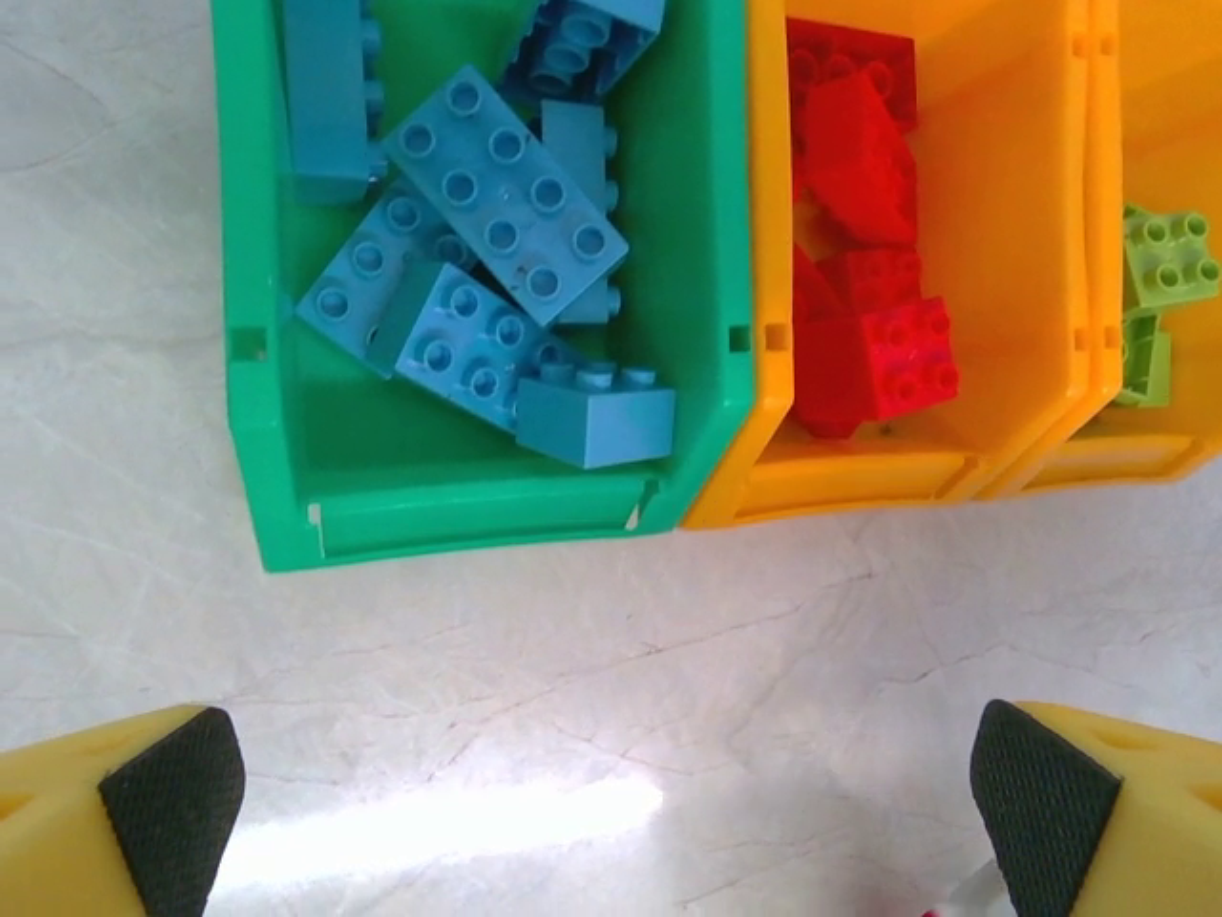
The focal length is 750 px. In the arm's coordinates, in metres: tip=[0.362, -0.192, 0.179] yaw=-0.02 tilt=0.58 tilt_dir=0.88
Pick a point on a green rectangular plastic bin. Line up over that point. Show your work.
Green rectangular plastic bin: pixel (426, 467)
Going straight down, the gripper lands at: (415, 567)
Gap right in the image ≈ -0.001 m
Gap up in the image ≈ 0.033 m
Image right, in the arm's axes = (cos(yaw), sin(yaw)) = (cos(-0.02), sin(-0.02)) = (1.000, -0.020)
Image up, in the arm's axes = (-sin(yaw), cos(yaw)) = (0.020, 1.000)
Move = gap right × image right + gap up × image up = -0.001 × (1.000, -0.020) + 0.033 × (0.020, 1.000) = (0.000, 0.033) m
Target = tip + move = (0.362, -0.192) + (0.000, 0.033) = (0.362, -0.159) m
Distance to move = √(0.000² + 0.033²) = 0.033 m
Lined up to begin with (within 0.02 m)? 0.033 ≥ 0.02, so no
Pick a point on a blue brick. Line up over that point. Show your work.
Blue brick: pixel (464, 148)
Going straight down, the gripper lands at: (415, 567)
Gap right in the image ≈ 0.006 m
Gap up in the image ≈ 0.115 m
Image right, in the arm's axes = (cos(yaw), sin(yaw)) = (cos(-0.02), sin(-0.02)) = (1.000, -0.020)
Image up, in the arm's axes = (-sin(yaw), cos(yaw)) = (0.020, 1.000)
Move = gap right × image right + gap up × image up = 0.006 × (1.000, -0.020) + 0.115 × (0.020, 1.000) = (0.008, 0.115) m
Target = tip + move = (0.362, -0.192) + (0.008, 0.115) = (0.370, -0.077) m
Distance to move = √(0.008² + 0.115²) = 0.115 m
Lined up to begin with (within 0.02 m)? 0.115 ≥ 0.02, so no
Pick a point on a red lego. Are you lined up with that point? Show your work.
Red lego: pixel (860, 170)
Going straight down, the gripper lands at: (415, 567)
Gap right in the image ≈ 0.125 m
Gap up in the image ≈ 0.122 m
Image right, in the arm's axes = (cos(yaw), sin(yaw)) = (cos(-0.02), sin(-0.02)) = (1.000, -0.020)
Image up, in the arm's axes = (-sin(yaw), cos(yaw)) = (0.020, 1.000)
Move = gap right × image right + gap up × image up = 0.125 × (1.000, -0.020) + 0.122 × (0.020, 1.000) = (0.127, 0.119) m
Target = tip + move = (0.362, -0.192) + (0.127, 0.119) = (0.489, -0.073) m
Distance to move = √(0.127² + 0.119²) = 0.174 m
Lined up (within 0.02 m)? 0.174 ≥ 0.02, so no
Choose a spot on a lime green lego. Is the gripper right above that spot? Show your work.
Lime green lego: pixel (1173, 268)
Going straight down, the gripper lands at: (415, 567)
Gap right in the image ≈ 0.237 m
Gap up in the image ≈ 0.096 m
Image right, in the arm's axes = (cos(yaw), sin(yaw)) = (cos(-0.02), sin(-0.02)) = (1.000, -0.020)
Image up, in the arm's axes = (-sin(yaw), cos(yaw)) = (0.020, 1.000)
Move = gap right × image right + gap up × image up = 0.237 × (1.000, -0.020) + 0.096 × (0.020, 1.000) = (0.239, 0.091) m
Target = tip + move = (0.362, -0.192) + (0.239, 0.091) = (0.601, -0.101) m
Distance to move = √(0.239² + 0.091²) = 0.256 m
Lined up (within 0.02 m)? 0.256 ≥ 0.02, so no
